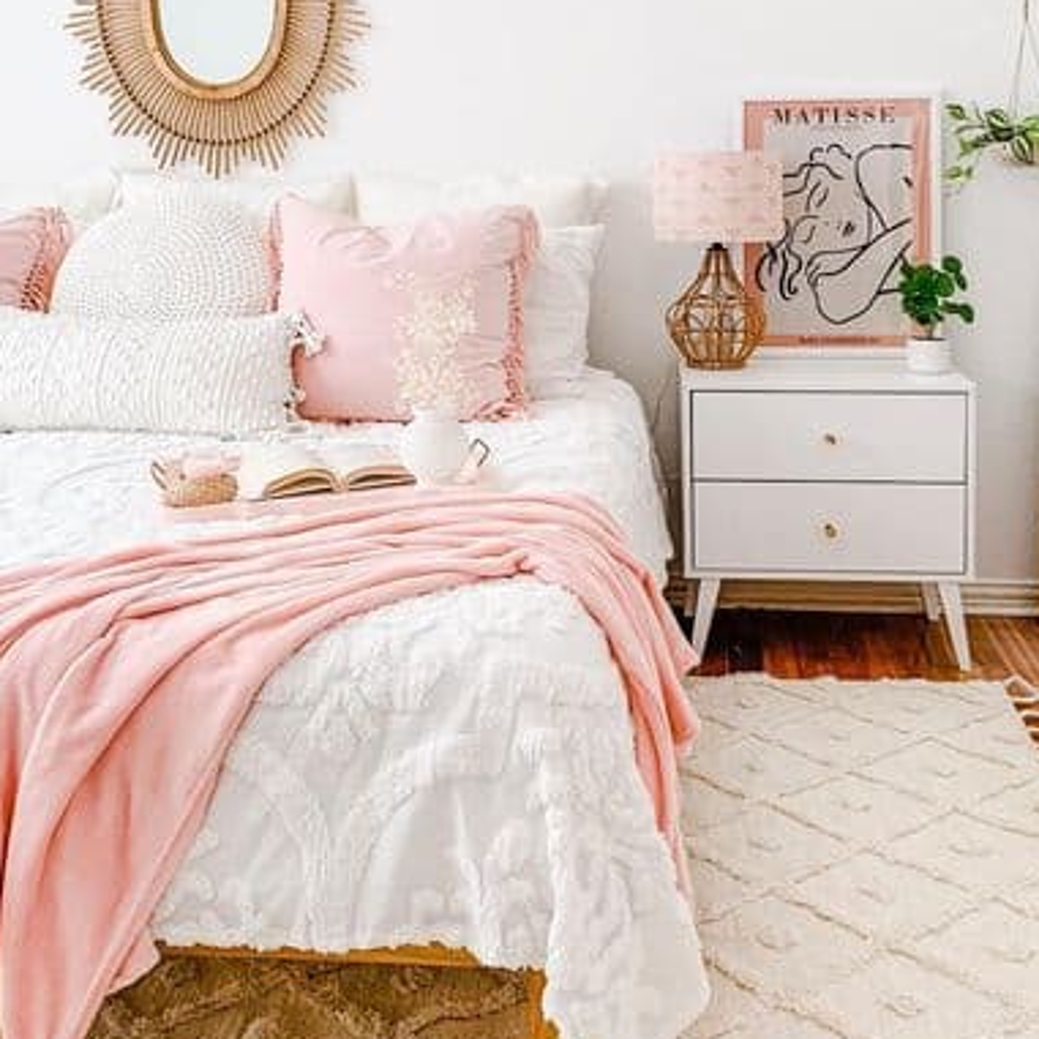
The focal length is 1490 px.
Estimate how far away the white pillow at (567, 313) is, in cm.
338.5
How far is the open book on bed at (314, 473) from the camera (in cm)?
243.0
